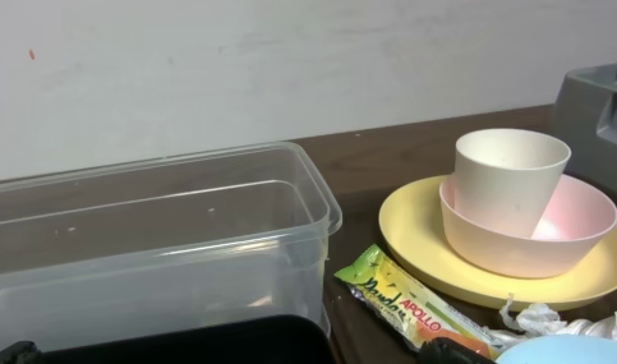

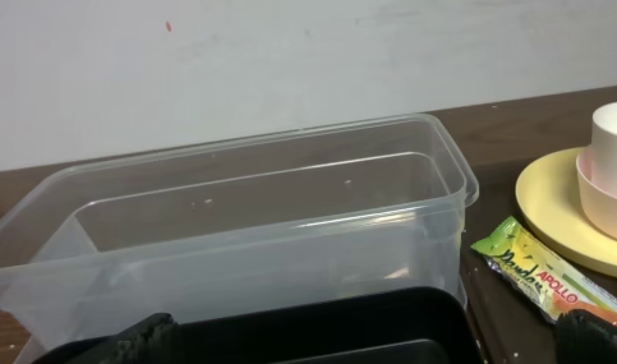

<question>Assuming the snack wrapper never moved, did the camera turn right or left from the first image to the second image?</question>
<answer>Left</answer>
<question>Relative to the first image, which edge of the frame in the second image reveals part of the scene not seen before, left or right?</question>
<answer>Left</answer>
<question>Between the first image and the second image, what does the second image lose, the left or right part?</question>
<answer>Right</answer>
